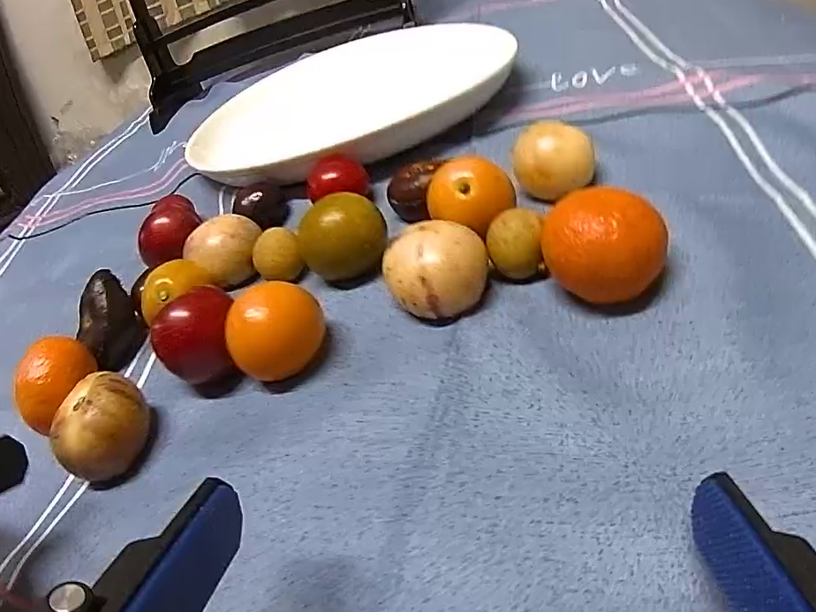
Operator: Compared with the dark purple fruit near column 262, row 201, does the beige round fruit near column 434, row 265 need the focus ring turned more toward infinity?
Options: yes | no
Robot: no
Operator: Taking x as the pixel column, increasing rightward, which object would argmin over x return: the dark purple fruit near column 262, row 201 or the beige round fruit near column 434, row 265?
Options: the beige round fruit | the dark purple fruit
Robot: the dark purple fruit
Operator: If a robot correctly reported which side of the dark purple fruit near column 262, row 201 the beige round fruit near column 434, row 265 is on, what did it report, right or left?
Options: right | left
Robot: right
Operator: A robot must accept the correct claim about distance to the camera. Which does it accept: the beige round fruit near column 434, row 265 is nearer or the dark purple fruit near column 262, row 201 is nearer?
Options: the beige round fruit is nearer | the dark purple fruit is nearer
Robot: the beige round fruit is nearer
